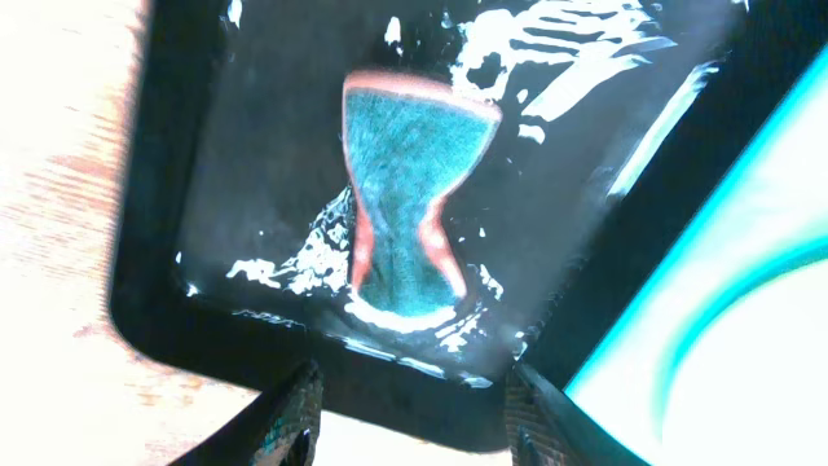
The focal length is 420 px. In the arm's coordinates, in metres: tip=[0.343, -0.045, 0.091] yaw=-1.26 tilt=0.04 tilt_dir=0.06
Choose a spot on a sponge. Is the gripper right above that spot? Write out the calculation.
Sponge: at (418, 130)
Where the gripper would land: (412, 240)
Offset right in the picture ≈ 0.001 m
Offset up in the picture ≈ 0.044 m
Picture right, in the arm's axes = (cos(yaw), sin(yaw)) = (cos(-1.26), sin(-1.26)) = (0.306, -0.952)
Picture up, in the arm's axes = (-sin(yaw), cos(yaw)) = (0.952, 0.306)
Move = offset right × picture right + offset up × picture up = 0.001 × (0.306, -0.952) + 0.044 × (0.952, 0.306) = (0.042, 0.013) m
Target = tip + move = (0.343, -0.045) + (0.042, 0.013) = (0.385, -0.032) m
Length of the move = √(0.042² + 0.013²) = 0.044 m
Lined up (within 0.02 m)? 0.044 ≥ 0.02, so no
